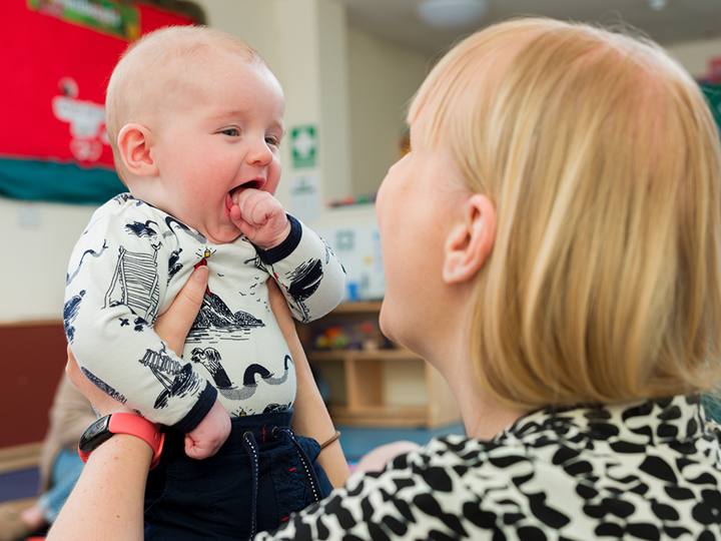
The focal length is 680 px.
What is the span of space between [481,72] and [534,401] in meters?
0.33

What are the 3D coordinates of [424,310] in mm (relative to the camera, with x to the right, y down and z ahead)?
(69, 43, 737)

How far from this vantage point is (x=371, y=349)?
5.45m

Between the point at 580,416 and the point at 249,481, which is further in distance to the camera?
the point at 249,481

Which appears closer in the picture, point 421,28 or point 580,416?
point 580,416

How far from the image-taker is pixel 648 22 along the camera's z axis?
276 inches

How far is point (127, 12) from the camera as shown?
4.91 metres

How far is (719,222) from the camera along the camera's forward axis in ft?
2.11

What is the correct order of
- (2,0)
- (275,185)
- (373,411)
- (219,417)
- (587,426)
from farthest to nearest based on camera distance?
1. (373,411)
2. (2,0)
3. (275,185)
4. (219,417)
5. (587,426)

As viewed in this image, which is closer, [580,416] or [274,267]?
[580,416]

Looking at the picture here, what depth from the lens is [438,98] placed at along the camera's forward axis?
73cm

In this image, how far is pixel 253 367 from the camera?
3.01 ft

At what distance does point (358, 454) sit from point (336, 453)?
10.4ft

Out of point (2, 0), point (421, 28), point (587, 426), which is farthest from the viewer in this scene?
point (421, 28)

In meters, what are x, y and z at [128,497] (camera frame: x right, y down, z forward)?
(-0.27, 0.26, 0.78)

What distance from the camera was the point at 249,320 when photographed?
3.12 feet

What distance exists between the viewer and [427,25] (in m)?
6.89

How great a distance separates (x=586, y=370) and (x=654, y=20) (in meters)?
7.40

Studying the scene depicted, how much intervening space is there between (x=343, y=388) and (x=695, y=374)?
17.8 ft

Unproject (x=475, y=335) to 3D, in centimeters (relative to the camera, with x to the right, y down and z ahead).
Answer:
(11, 6, 67)

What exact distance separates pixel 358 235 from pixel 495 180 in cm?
511

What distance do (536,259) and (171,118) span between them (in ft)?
1.91

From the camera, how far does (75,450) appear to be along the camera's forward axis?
268cm
